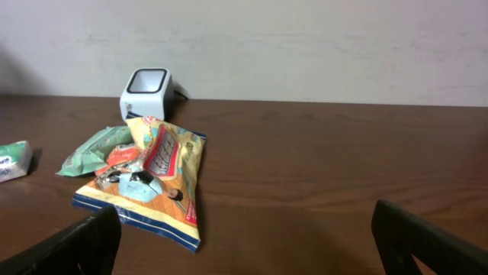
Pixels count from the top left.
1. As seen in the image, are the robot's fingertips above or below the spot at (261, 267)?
above
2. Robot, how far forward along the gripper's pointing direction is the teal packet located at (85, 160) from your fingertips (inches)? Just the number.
9.0
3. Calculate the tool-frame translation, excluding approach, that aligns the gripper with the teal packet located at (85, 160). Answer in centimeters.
left 22.2, down 10.4
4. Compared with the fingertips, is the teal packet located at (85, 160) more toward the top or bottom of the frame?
top
